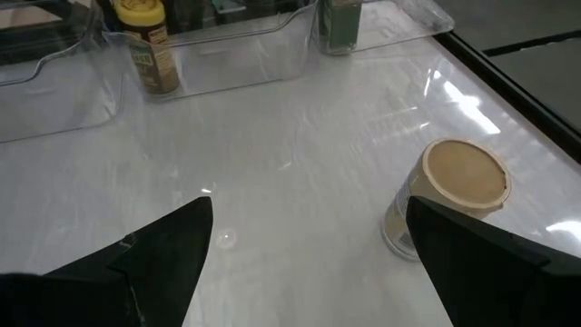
What is the direct line distance between the surface at (397, 44) and the surface at (116, 109)?
43 cm.
distance camera the surface at (478, 74)
44 cm.
how far away is the surface at (397, 44) from the camera in this shot
48 cm.
Need depth of the surface at (116, 109) from the camera.
38 cm.
Which is more close to camera, the surface at (154, 116) or the surface at (217, 26)?
The surface at (154, 116).
What's the camera's distance to the surface at (131, 87)?
41 cm.
Depth estimate for the surface at (50, 87), please.
40 cm.
